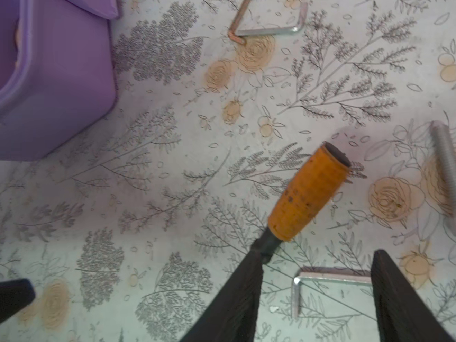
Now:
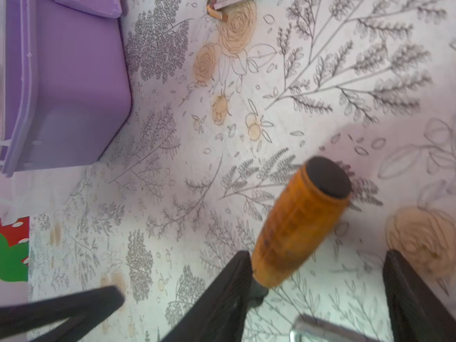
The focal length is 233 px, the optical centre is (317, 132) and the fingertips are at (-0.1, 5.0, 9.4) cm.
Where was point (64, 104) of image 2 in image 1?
[50, 88]
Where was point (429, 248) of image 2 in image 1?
[395, 201]
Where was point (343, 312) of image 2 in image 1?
[336, 256]
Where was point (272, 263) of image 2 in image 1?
[294, 215]
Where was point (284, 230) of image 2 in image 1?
[308, 187]
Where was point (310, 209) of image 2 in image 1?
[330, 172]
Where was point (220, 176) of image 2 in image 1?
[227, 166]
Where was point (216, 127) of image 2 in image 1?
[226, 126]
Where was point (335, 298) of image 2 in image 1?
[330, 248]
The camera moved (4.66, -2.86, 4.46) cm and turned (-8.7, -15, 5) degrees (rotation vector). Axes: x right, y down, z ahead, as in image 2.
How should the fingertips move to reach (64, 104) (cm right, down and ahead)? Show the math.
Match in image 1: (50, 88)
Lens distortion: small
Corrected for the turn = (50, 88) rotated by (8.7, 15, -5) degrees = (152, 81)
Disparity in x = 152 - 64 = 88 px
Pixels from centre = 152 - 317 = -165 px
Depth = (focal length × move right - pixels from centre × move ahead) / disparity = (233 × 4.66 - (-165) × 4.46) / 88 = (1085.78 - (-735.9)) / 88 = 1821.68 / 88 = 20.7 cm
Right of the camera ≈ -22.5 cm
Down from the camera ≈ -2.3 cm
Offset = (right, down, depth) - fingertips = (-22.5, -2.3, 20.7) - (-0.1, 5.0, 9.4) = (-22.4, -7.3, 11.3) cm
If I closed now, would that point be between the fingertips? no
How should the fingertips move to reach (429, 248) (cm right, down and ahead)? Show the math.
Match in image 1: (395, 201)
Lens distortion: small
Corrected for the turn = (395, 201) rotated by (8.7, 15, -5) degrees = (472, 160)
Disparity in y = 160 - 248 = -88 px
Pixels from centre = 160 - 132 = 28 px
Depth = (focal length × move down - pixels from centre × move ahead) / disparity = (233 × (-2.86) - 28 × 4.46) / (-88) = (-666.38 - 124.88) / (-88) = -791.26 / (-88) = 9.0 cm
Right of the camera ≈ 4.4 cm
Down from the camera ≈ 4.2 cm
Offset = (right, down, depth) - fingertips = (4.4, 4.2, 9.0) - (-0.1, 5.0, 9.4) = (4.5, -0.8, -0.4) cm
If I closed now, would that point be between the fingertips? maybe
